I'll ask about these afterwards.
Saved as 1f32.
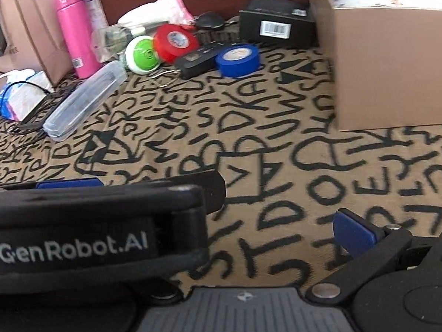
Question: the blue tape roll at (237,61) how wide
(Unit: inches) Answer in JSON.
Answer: {"estimate_in": 2.3}

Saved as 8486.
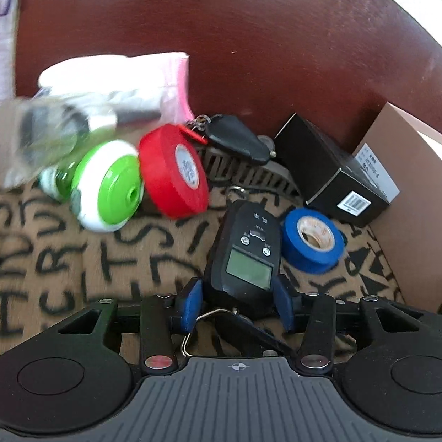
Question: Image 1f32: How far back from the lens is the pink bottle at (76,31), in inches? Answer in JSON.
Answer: {"estimate_in": 17.4}

